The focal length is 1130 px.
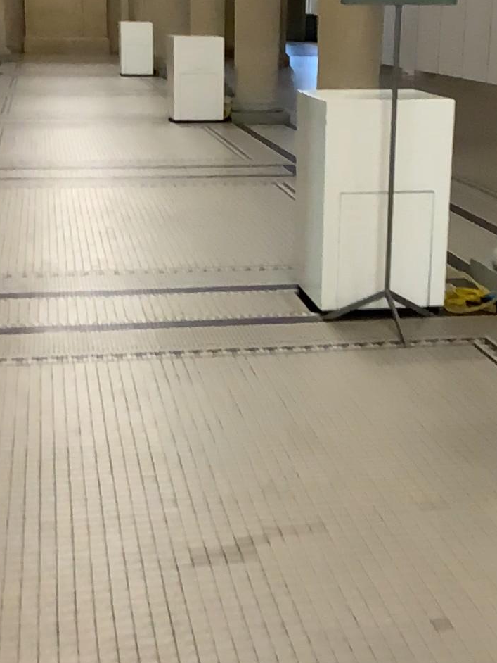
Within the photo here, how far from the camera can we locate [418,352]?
15.6 ft

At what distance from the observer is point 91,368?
14.6 feet

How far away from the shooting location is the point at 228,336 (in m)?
4.91

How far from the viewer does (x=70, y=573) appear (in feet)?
9.48

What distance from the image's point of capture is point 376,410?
4.07 metres

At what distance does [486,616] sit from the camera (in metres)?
2.73

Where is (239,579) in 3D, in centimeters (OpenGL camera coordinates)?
(-2, -63, -289)

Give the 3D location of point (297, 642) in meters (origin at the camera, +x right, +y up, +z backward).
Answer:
(0.11, -0.71, -2.62)

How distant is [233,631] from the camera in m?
2.66

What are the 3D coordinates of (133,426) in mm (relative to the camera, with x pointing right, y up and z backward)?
(-391, -322, -3877)

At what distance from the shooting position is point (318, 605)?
109 inches

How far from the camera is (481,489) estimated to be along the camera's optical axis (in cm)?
342
